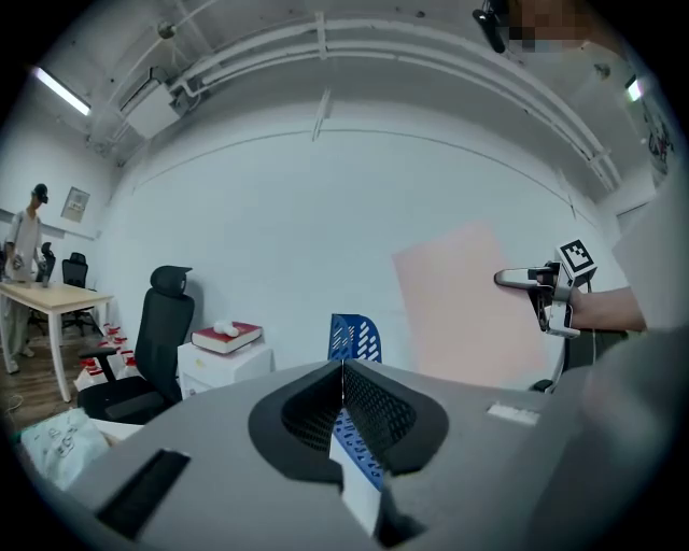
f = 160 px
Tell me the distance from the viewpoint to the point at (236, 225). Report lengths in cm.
approximately 82.5 centimetres

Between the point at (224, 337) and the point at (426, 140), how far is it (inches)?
approximately 60.7 inches

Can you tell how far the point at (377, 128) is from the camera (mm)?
approximately 847 millimetres

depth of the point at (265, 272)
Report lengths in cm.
approximately 77.9 centimetres

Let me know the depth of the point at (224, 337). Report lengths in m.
approximately 0.504 metres

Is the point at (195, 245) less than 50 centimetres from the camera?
no

